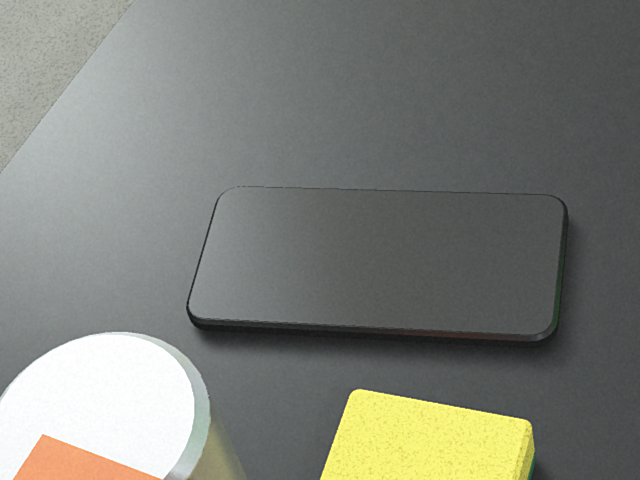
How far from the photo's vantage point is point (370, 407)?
1.699ft

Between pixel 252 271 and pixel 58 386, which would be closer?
pixel 58 386

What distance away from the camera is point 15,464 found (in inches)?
16.90

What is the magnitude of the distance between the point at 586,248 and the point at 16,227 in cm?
25.9

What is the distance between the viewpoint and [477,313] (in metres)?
0.557

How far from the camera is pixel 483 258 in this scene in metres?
0.574

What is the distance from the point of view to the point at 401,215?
595 millimetres

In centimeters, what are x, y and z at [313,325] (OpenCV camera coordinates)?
(-0.3, 3.5, 56.8)

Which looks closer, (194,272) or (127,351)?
(127,351)

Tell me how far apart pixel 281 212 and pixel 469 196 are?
0.269 feet

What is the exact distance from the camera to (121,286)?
0.610 m

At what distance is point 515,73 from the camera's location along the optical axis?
647mm

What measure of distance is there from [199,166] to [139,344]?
0.208 m

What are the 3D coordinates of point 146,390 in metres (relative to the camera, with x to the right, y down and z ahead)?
(-0.054, 0.047, 0.438)

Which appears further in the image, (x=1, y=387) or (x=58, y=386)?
(x=1, y=387)

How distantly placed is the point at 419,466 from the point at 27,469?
220 mm

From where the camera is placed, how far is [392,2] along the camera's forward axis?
692mm

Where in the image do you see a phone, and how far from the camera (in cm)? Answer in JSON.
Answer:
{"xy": [383, 265], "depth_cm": 58.1}
